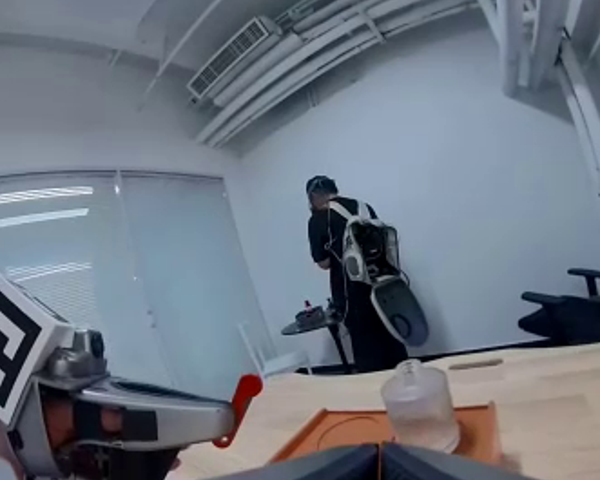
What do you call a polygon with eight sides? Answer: An octagon
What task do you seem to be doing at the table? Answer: Handling a clear container on a tray
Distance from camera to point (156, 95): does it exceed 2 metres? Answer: Yes
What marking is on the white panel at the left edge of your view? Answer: A bold black-and-white geometric pattern
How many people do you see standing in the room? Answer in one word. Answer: One
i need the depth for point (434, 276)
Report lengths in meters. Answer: 1.91
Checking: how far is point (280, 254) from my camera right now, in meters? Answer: 2.77
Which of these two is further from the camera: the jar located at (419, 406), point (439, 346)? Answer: point (439, 346)
